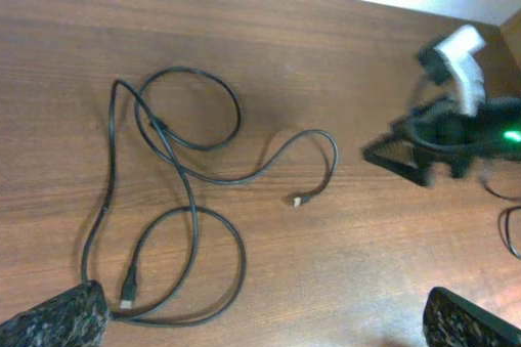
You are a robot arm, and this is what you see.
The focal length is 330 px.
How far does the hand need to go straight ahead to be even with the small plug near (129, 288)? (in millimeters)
Measured along the approach axis, the fingertips are short of the small plug near (129, 288) by 211 mm.
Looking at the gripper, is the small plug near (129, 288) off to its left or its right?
The lateral correction needed for the small plug near (129, 288) is to the left.
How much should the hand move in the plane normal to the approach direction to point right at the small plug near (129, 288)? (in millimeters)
The in-plane displacement from the gripper axis to the small plug near (129, 288) amounts to 160 mm left and 195 mm down.
